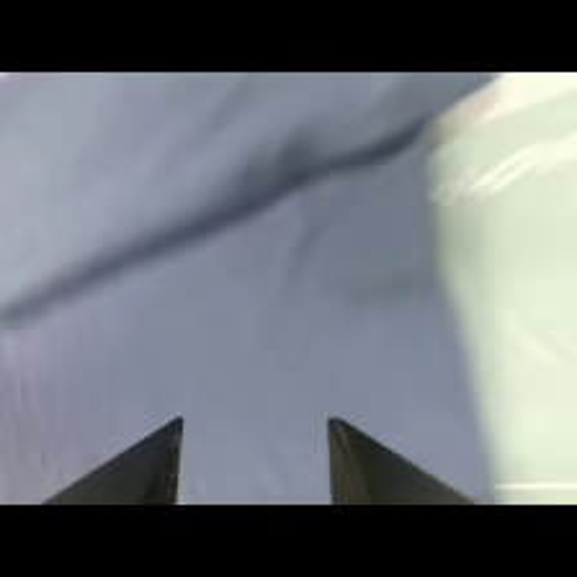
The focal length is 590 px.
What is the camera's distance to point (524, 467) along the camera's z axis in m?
0.227

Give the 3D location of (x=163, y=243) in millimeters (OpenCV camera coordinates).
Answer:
(-49, -43, 331)

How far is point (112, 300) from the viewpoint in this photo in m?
0.369

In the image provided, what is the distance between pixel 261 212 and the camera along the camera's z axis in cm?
28.2

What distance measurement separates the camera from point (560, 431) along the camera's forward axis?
0.217 metres

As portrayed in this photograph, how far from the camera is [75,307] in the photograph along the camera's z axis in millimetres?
395

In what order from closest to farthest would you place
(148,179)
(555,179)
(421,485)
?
(421,485)
(555,179)
(148,179)

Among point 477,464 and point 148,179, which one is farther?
point 148,179

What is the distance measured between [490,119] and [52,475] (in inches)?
15.32

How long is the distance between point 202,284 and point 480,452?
159mm

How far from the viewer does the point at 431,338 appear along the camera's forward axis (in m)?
0.240

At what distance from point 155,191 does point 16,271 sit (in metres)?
0.157

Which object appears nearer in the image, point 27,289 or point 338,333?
point 338,333

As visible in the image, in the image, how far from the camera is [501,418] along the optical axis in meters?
0.229

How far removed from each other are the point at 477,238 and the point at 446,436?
0.082 m

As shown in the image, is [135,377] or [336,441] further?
[135,377]

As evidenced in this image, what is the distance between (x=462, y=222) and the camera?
0.223 m

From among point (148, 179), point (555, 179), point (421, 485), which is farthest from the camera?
point (148, 179)

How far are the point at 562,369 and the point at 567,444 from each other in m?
0.028

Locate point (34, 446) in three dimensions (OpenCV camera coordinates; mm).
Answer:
(-169, 99, 463)

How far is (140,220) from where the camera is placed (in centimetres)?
34.0

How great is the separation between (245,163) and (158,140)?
63 mm

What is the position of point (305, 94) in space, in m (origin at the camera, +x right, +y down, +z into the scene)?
(0.024, -0.099, 0.257)
